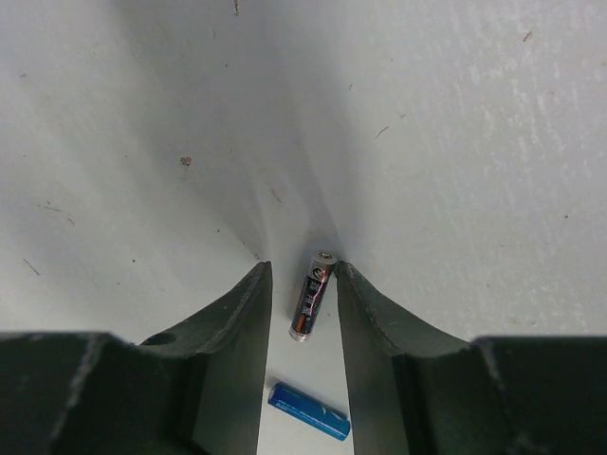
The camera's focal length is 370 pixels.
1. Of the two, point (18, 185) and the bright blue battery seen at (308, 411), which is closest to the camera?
Point (18, 185)
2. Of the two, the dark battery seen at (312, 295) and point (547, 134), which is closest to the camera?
Point (547, 134)
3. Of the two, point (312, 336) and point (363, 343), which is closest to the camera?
Point (363, 343)
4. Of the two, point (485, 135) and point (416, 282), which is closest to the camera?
Point (485, 135)
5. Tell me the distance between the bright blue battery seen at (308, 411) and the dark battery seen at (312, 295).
7.3 centimetres
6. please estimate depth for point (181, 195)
14.8 centimetres
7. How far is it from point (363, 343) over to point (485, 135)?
8.7 centimetres
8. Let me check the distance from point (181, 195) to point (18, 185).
7.6 centimetres
